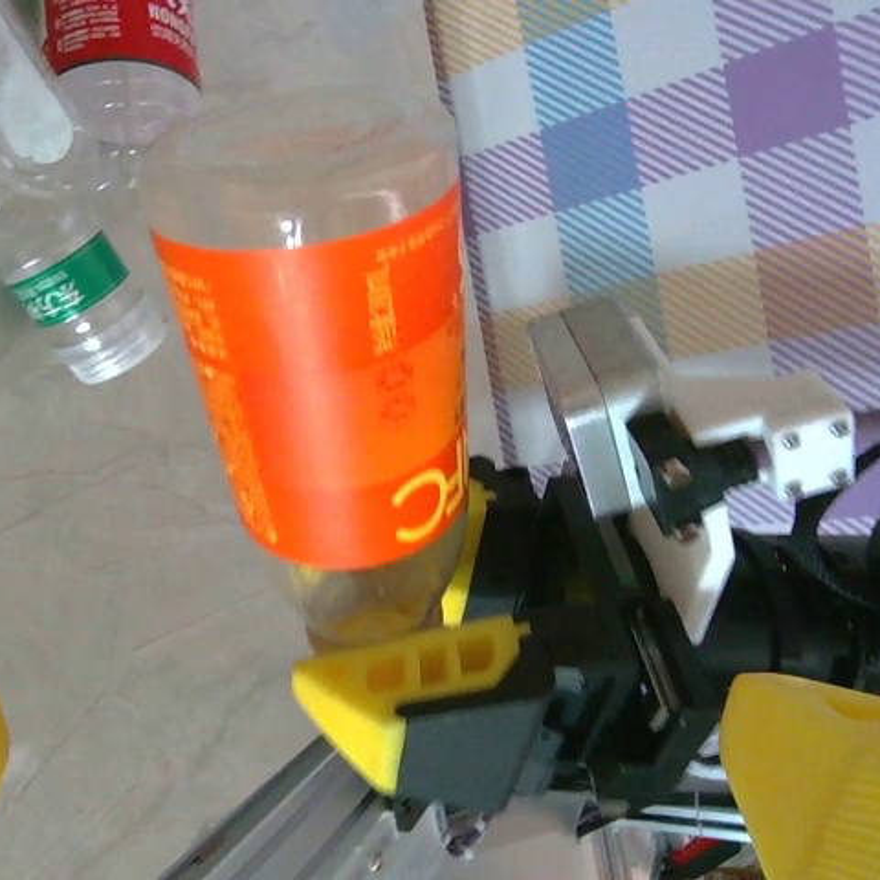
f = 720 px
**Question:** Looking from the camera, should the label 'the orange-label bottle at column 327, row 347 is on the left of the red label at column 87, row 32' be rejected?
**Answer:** Yes

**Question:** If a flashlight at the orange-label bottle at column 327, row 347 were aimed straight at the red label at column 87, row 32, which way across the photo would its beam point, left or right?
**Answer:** Left

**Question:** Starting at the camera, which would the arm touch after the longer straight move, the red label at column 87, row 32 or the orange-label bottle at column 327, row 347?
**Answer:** The red label

